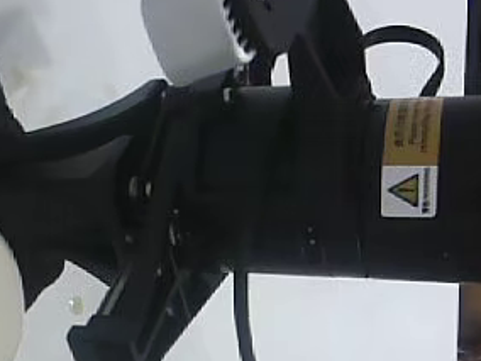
1. Can I get the width of the yellow warning label near (x=412, y=159)? In millimeters, please. Number only.
14
2. What is the longest measurement of the yellow warning label near (x=412, y=159)? In millimeters, please. Number only.
32
